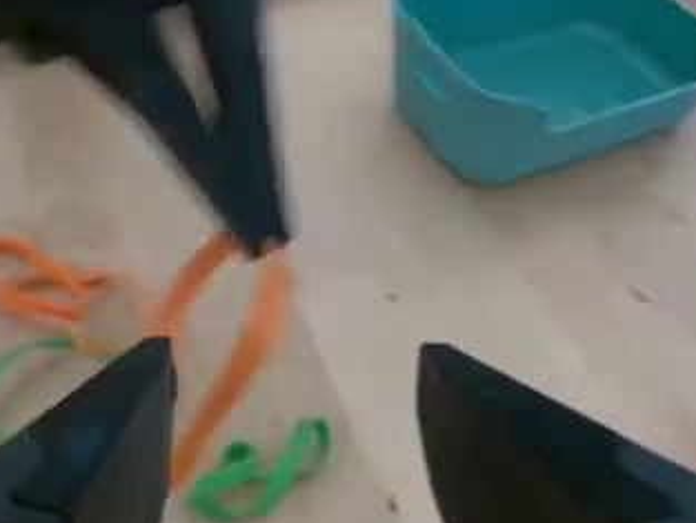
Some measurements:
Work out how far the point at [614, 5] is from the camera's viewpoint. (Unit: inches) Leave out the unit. 15.7
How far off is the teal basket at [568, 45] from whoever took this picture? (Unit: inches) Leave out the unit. 16.0
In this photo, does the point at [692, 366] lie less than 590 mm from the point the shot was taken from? Yes.
